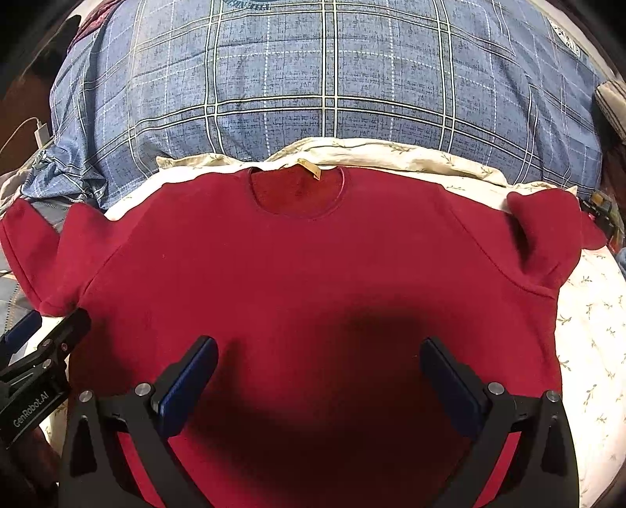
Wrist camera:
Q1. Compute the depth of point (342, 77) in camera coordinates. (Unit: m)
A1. 0.215 metres.

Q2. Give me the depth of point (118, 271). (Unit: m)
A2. 0.140 metres.

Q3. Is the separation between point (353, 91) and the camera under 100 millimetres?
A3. No.

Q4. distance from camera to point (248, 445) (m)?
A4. 0.085 metres.

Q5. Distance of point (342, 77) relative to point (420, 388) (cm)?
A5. 30.4 centimetres.

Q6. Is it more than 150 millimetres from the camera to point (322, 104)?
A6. Yes.

